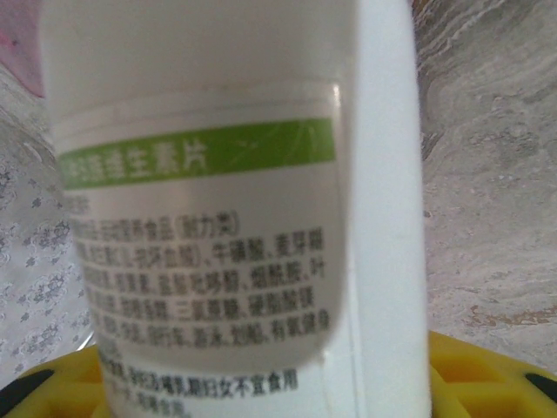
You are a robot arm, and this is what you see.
Calculate the distance from the point at (521,291) to the point at (505,167). Measure in inches. Round it.
3 in.
Quick check: how far is the point at (484,192) from the white bottle seen at (236,219)?
A. 4 in B. 6 in
A.
What depth would a depth sensor at the camera report for the point at (479,186)?
A. 2 in B. 4 in
B.
Estimate the camera's range to the white bottle seen at (236,219). Measure in inches. Round it.
2 in.
